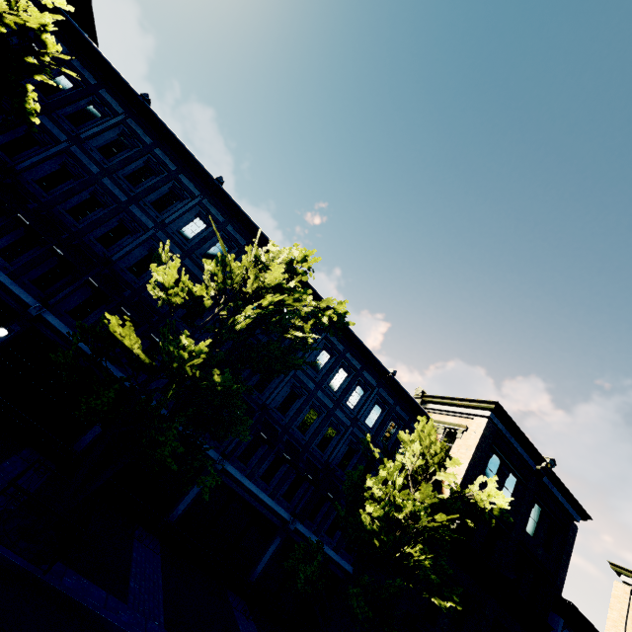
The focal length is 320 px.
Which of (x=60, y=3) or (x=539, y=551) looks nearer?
(x=60, y=3)

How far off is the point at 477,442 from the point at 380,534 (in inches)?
365

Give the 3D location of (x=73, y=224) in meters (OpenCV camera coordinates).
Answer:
(-10.71, -4.04, 13.96)

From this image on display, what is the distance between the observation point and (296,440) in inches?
668

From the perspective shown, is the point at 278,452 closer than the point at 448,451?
Yes

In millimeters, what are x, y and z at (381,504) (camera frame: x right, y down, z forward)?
(2279, 6530, 10969)

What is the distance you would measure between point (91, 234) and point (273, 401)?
11671 mm

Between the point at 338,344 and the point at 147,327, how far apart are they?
1026 cm

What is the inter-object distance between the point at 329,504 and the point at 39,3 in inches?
1099

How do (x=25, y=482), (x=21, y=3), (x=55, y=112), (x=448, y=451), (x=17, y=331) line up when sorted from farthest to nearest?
(x=448, y=451) → (x=55, y=112) → (x=17, y=331) → (x=25, y=482) → (x=21, y=3)

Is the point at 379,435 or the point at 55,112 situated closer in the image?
the point at 55,112

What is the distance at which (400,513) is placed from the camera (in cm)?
1161

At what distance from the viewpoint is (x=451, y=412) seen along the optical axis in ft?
67.1

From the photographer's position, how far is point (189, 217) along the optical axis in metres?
16.3

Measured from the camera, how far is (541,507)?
19484 mm

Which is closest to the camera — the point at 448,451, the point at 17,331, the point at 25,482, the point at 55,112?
the point at 25,482

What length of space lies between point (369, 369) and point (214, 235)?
1200 cm

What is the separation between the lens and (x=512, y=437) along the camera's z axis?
18641 millimetres

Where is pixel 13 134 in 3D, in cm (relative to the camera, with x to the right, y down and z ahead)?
(-1291, -773, 1348)

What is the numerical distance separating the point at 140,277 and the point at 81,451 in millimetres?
7670

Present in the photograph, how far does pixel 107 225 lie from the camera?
47.8ft

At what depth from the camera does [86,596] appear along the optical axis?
7.51 meters

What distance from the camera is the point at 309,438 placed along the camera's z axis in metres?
17.4
